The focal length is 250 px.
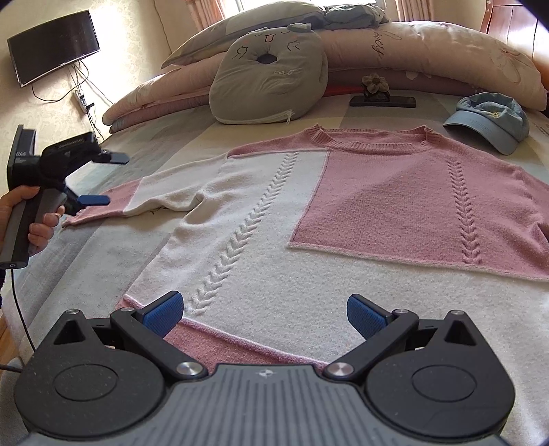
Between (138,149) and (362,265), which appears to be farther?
(138,149)

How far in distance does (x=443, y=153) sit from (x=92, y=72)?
2236 mm

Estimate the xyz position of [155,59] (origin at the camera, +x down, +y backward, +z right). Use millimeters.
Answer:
(-1718, -1889, -1074)

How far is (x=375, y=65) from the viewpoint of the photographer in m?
0.54

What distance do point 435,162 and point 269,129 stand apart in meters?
0.34

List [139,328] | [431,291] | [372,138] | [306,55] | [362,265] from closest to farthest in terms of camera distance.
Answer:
[139,328], [431,291], [362,265], [372,138], [306,55]

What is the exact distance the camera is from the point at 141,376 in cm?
5.0

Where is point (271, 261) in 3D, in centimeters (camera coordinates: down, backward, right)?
(2.4, -23.4, 0.5)

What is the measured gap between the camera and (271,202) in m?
0.30

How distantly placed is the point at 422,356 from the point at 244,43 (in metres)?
0.78

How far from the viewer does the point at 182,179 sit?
41.5cm

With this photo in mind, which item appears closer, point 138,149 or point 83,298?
point 83,298

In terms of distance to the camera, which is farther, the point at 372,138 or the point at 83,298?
the point at 372,138

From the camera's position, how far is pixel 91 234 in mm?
381

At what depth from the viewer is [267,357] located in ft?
0.56

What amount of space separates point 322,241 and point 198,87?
34.01 inches

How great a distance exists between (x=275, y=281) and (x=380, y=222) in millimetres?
118

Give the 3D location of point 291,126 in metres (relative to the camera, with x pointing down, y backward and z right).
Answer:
(-0.222, -0.488, 0.054)

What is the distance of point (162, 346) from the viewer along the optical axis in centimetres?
6.6

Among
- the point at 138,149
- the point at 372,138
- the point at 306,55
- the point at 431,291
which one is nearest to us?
the point at 431,291

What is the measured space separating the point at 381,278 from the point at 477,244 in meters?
0.11

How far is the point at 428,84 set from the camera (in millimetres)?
523

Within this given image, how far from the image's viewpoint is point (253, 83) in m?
0.54
